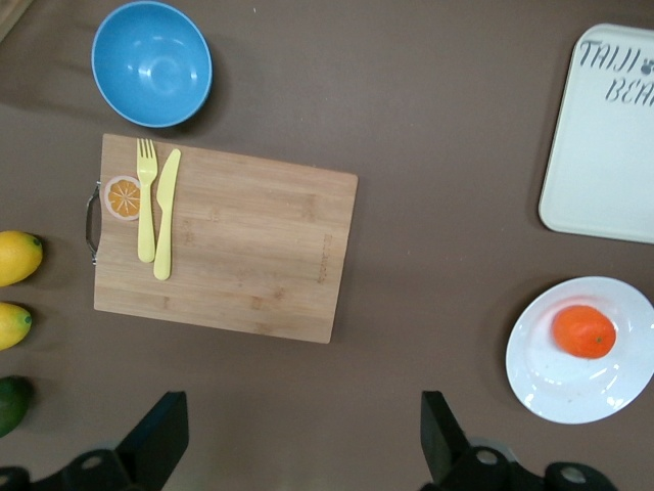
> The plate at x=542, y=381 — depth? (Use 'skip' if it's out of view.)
58.7 cm
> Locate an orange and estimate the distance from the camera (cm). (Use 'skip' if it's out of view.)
x=586, y=332, 52.8 cm
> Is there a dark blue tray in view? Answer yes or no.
No
